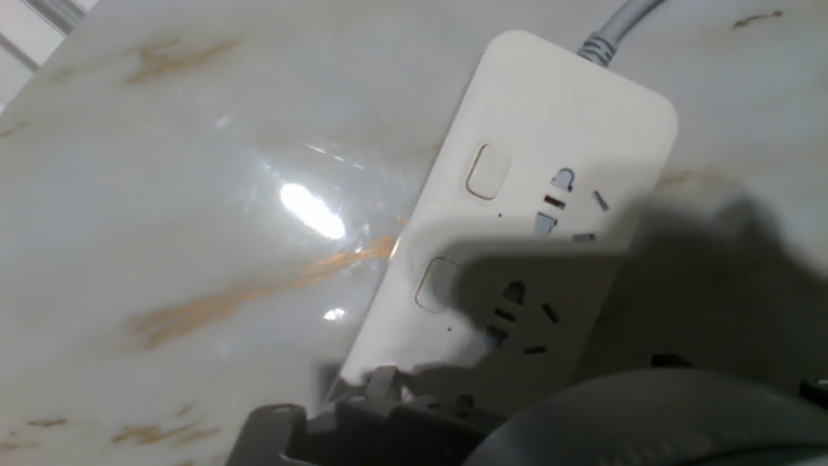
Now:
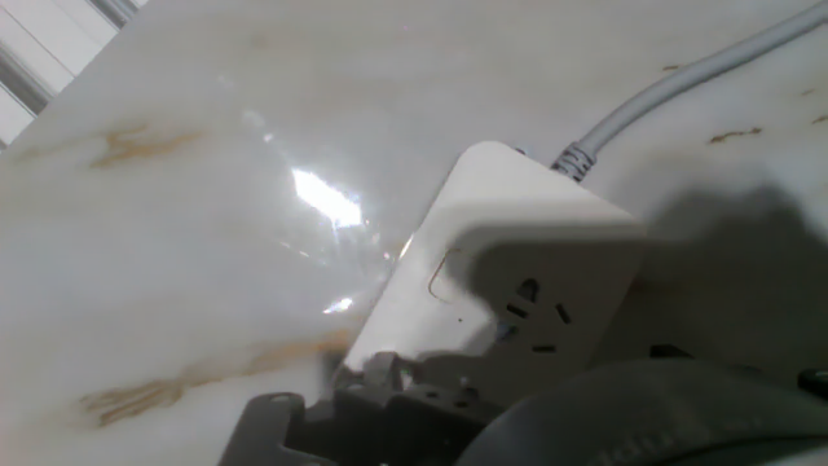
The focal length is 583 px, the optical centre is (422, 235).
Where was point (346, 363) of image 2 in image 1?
[342, 375]
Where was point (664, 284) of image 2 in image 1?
[635, 285]
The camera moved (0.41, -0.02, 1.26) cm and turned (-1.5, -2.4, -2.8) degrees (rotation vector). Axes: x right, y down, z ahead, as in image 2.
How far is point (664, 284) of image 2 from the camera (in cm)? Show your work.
Match in image 1: (635, 285)
Lens distortion: small
Corrected for the turn = (635, 285) rotated by (1.5, 2.4, 2.8) degrees = (660, 281)
Parallax in x = 660 - 664 = -4 px, too small to triangulate
Depth by eye ≈ 23.0 cm
